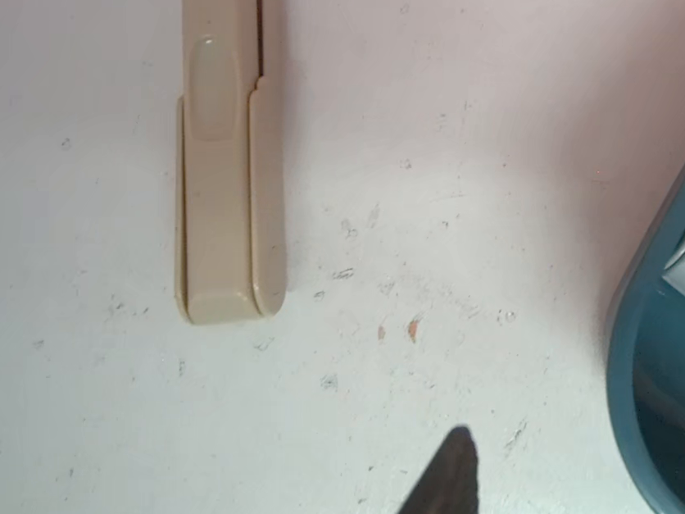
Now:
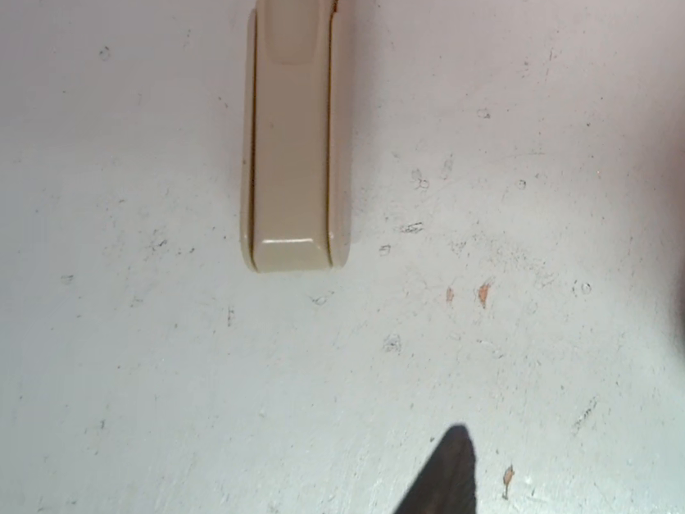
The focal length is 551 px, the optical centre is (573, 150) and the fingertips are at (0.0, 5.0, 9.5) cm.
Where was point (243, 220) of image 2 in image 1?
[178, 279]
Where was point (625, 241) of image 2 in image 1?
[546, 269]
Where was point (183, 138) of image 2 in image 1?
[134, 212]
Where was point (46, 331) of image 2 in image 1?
[19, 392]
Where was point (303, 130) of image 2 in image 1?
[225, 196]
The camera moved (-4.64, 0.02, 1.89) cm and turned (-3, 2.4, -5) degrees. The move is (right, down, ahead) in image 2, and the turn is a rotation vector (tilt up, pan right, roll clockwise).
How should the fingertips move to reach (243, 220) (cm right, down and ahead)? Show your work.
In image 1: (178, 279)
Lens distortion: small
With the camera's turn undone = (178, 279) rotated by (3, -2.4, 5) degrees = (137, 216)
Disparity in x = 137 - 243 = -106 px
Pixels from centre = 137 - 573 = -436 px
Depth = (focal length * move right - pixels from centre * move ahead) / disparity = (551 * (-4.64) - (-436) * 1.89) / (-106) = (-2556.64 - (-824.04)) / (-106) = -1732.6 / (-106) = 16.3 cm
Right of the camera: about -9.7 cm
Down from the camera: about 1.9 cm
From the fingertips = (right, down, depth) - fingertips = (-9.7, 1.9, 16.3) - (0.0, 5.0, 9.5) = (-9.7, -3.1, 6.8) cm
Is that point where the fingertips would close? no
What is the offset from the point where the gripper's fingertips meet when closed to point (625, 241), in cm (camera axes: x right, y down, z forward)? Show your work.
In image 1: (546, 269)
Lens distortion: small
With the camera's turn undone = (546, 269) rotated by (3, -2.4, 5) degrees = (514, 236)
Disparity in x = 514 - 625 = -111 px
Pixels from centre = 514 - 573 = -59 px
Depth = (focal length * move right - pixels from centre * move ahead) / disparity = (551 * (-4.64) - (-59) * 1.89) / (-111) = (-2556.64 - (-111.51)) / (-111) = -2445.13 / (-111) = 22.0 cm
Right of the camera: about 2.1 cm
Down from the camera: about 3.4 cm
From the fingertips = (right, down, depth) - fingertips = (2.1, 3.4, 22.0) - (0.0, 5.0, 9.5) = (2.1, -1.6, 12.5) cm
Is that point where the fingertips would close? no
